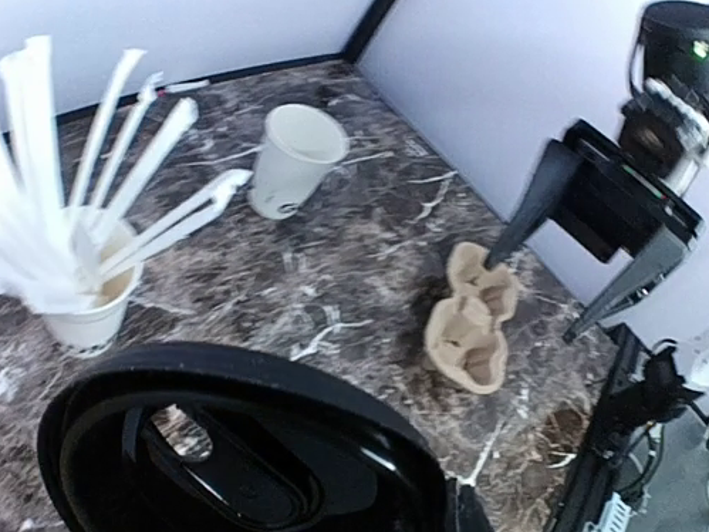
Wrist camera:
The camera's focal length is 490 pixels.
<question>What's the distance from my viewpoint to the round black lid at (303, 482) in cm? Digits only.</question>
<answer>9.6</answer>
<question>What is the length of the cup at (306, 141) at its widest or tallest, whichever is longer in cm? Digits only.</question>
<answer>12.8</answer>
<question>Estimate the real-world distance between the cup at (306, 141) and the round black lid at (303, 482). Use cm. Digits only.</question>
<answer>42.8</answer>
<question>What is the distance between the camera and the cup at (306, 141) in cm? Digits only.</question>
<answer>48.3</answer>
